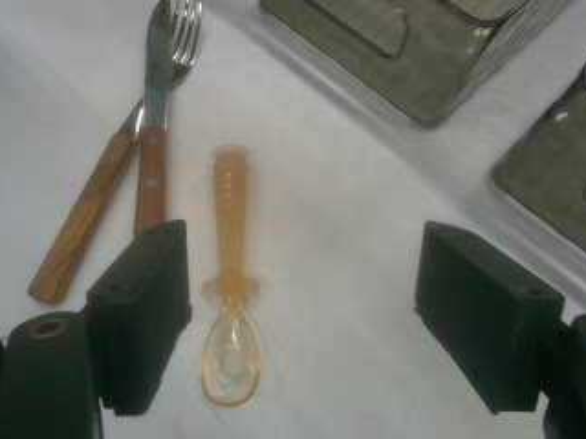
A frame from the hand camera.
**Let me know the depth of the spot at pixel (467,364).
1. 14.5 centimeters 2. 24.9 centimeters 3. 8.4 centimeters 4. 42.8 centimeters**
3

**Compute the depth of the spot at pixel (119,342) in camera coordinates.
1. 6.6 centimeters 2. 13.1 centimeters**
1

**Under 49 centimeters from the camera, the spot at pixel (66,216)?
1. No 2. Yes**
2

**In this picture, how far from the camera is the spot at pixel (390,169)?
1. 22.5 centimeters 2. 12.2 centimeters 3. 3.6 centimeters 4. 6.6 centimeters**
1

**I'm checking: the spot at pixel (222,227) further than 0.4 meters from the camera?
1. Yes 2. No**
2

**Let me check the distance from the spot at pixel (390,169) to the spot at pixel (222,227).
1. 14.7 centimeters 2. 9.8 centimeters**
2

